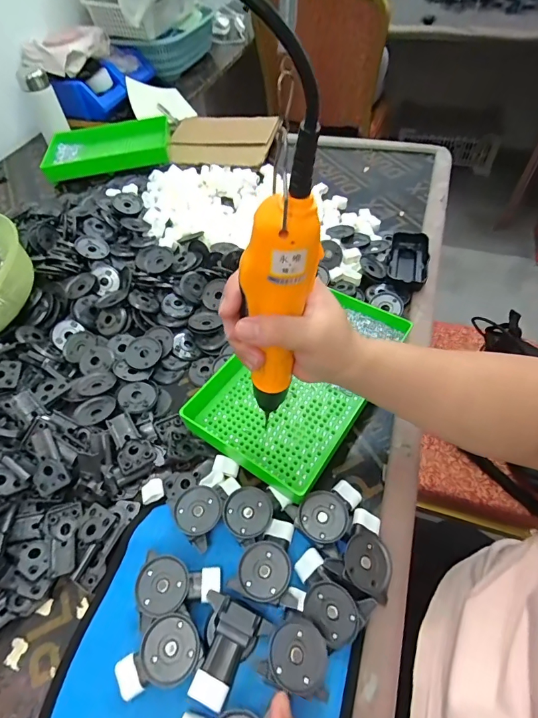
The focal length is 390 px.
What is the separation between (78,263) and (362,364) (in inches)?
16.65

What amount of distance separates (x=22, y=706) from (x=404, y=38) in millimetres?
1738

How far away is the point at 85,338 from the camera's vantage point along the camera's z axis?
1.588 ft

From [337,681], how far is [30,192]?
90.9 centimetres

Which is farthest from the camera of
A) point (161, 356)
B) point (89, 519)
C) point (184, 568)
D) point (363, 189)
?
point (363, 189)

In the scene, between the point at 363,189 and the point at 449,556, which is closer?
the point at 449,556

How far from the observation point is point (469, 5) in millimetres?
1347

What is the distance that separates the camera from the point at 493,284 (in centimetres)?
148.7

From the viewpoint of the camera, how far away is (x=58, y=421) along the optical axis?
408 mm

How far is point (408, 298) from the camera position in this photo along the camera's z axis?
516 millimetres

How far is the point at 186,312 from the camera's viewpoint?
509mm

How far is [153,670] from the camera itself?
28.0 cm

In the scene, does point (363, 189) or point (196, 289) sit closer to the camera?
point (196, 289)

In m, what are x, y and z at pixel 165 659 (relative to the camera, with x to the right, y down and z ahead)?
(-0.076, 0.220, 0.284)

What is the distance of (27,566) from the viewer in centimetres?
33.5

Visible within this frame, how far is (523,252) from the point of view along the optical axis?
1606 mm

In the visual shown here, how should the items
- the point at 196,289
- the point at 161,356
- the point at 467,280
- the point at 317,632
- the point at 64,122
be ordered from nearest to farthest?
the point at 317,632, the point at 161,356, the point at 196,289, the point at 64,122, the point at 467,280

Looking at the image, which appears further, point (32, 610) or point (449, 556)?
point (449, 556)

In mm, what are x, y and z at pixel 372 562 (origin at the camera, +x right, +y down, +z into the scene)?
(83, 165, 314)

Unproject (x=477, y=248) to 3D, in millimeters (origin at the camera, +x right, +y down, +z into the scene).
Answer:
(862, -458, 1607)

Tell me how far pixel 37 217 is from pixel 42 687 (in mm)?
596

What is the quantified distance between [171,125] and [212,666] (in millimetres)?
965

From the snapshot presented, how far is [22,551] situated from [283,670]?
0.25 meters
